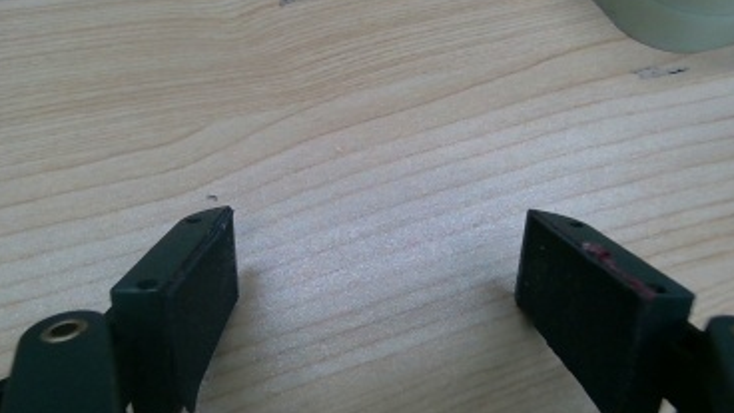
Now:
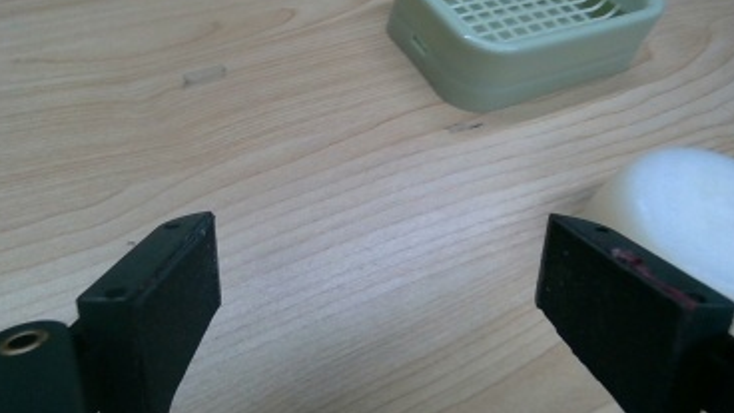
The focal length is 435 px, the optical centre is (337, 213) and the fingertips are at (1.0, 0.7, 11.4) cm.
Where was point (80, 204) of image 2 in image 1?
[152, 142]
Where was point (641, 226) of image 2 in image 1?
out of view
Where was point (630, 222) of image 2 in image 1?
out of view
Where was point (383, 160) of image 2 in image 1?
[548, 111]
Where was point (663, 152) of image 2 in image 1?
out of view
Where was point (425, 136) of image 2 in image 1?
[605, 82]
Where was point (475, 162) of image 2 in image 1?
[681, 121]
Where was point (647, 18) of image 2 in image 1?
out of view
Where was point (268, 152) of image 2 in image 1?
[390, 90]
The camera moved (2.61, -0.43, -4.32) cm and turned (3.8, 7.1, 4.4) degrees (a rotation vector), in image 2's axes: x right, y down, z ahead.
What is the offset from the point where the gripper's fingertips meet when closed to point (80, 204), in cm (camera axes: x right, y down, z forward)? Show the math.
Same point in image 1: (152, 142)
Lens distortion: small
Without the rotation = (152, 142) rotated by (-3.8, -7.1, -4.4) degrees = (82, 185)
Parallax in y = 185 - 204 = -19 px
Pixels from centre = 185 - 213 = -28 px
Depth = (focal length · move down - pixels from centre · move ahead) / parallax = (435 · (-0.43) - (-28) · (-4.32)) / (-19) = (-187.05 - 120.96) / (-19) = -308.01 / (-19) = 16.2 cm
Right of the camera = (x - centre x) · depth / focal length = (80 - 337) · 16.2 / 435 = -9.6 cm
Down from the camera = (y - centre y) · depth / focal length = (204 - 213) · 16.2 / 435 = -0.3 cm
From the fingertips = (right, down, depth) - fingertips = (-9.6, -0.3, 16.2) - (1.0, 0.7, 11.4) = (-10.6, -1.0, 4.8) cm
Between the fingers? no
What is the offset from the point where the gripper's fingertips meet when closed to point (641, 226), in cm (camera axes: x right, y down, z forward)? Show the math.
Same point in image 1: out of view, so can't triangulate
Depth ≈ 13.5 cm
Right of the camera = (x - centre x) · depth / focal length = (641 - 337) · 13.5 / 435 = 9.4 cm
Down from the camera = (y - centre y) · depth / focal length = (226 - 213) · 13.5 / 435 = 0.4 cm
From the fingertips = (right, down, depth) - fingertips = (9.4, 0.4, 13.5) - (1.0, 0.7, 11.4) = (8.4, -0.3, 2.1) cm
Between the fingers? no
